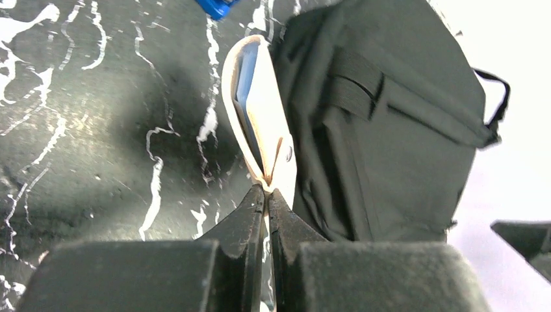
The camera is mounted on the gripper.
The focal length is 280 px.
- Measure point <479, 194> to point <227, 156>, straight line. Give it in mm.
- About 730 millimeters
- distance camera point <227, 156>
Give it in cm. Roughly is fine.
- About 23 centimeters
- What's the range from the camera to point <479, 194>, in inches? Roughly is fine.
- About 27 inches
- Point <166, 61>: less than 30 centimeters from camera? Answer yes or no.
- Yes
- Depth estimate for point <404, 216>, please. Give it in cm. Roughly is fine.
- About 35 centimeters
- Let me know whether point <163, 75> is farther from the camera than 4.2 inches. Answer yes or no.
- Yes
